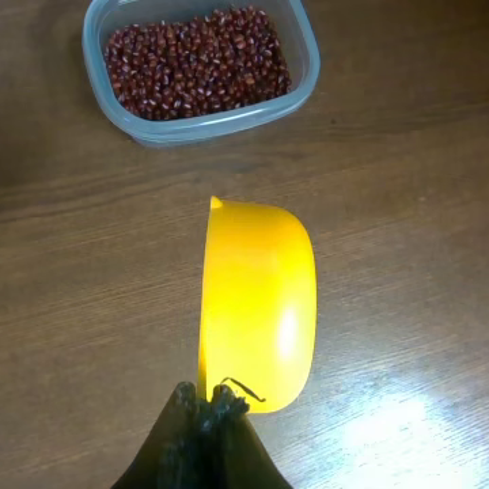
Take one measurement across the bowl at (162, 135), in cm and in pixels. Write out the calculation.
True span ≈ 16.0 cm
Opposite edges: (88, 73), (318, 73)
Span in pixels = 318 - 88 = 230 px
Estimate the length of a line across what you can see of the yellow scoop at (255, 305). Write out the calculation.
True span ≈ 2.6 cm
Opposite edges: (203, 303), (316, 308)
Span in pixels = √((316 - 203)² + (308 - 303)²) = 113 px
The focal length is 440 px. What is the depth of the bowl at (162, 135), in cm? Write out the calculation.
Depth = focal length · true span / span in pixels = 440 · 16.0 / 230 = 30.6 cm
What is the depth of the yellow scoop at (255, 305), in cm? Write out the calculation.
Depth = focal length · true span / span in pixels = 440 · 2.6 / 113 = 10.1 cm
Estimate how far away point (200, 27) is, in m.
0.342
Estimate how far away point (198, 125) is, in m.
0.294
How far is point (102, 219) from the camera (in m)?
0.347
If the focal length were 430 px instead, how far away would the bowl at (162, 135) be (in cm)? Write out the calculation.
Depth = focal length · true span / span in pixels = 430 · 16.0 / 230 = 29.9 cm
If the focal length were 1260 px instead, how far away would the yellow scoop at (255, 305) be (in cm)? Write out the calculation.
Depth = focal length · true span / span in pixels = 1260 · 2.6 / 113 = 29.0 cm
